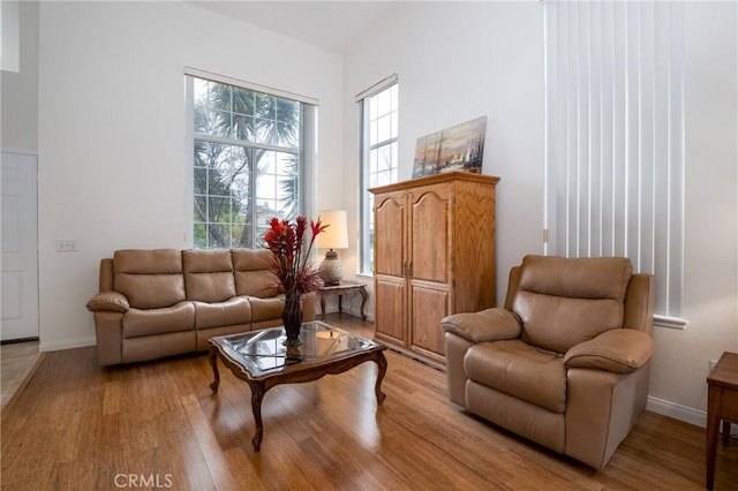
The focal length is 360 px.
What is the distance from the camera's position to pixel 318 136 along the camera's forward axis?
5.20m

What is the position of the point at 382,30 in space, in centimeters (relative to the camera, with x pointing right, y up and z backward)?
(17, 275, -455)

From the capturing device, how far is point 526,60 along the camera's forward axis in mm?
2988

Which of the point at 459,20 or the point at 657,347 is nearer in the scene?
the point at 657,347

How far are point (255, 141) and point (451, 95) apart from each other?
2688mm

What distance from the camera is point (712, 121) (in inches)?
81.4

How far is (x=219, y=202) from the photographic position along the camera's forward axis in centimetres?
458

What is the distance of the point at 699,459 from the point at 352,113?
16.1 ft

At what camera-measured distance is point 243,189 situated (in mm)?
4781

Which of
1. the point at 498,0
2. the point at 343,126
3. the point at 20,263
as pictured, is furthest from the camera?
the point at 343,126

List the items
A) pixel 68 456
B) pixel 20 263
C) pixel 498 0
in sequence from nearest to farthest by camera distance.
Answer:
pixel 68 456
pixel 498 0
pixel 20 263

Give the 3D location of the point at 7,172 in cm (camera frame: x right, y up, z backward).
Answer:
(-387, 78, -381)

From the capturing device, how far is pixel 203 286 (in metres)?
3.80

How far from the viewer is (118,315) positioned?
302 centimetres

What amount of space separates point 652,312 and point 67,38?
18.2 feet

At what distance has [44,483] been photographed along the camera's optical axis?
64.1 inches

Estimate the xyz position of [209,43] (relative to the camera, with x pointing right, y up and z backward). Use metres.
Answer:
(-1.95, 2.47, -4.34)

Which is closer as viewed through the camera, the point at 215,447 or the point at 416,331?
the point at 215,447

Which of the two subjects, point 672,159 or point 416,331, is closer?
point 672,159

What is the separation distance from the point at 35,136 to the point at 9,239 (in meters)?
1.15

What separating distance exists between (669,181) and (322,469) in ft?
8.63

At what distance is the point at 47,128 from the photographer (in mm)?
3529

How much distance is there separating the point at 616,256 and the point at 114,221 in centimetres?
466
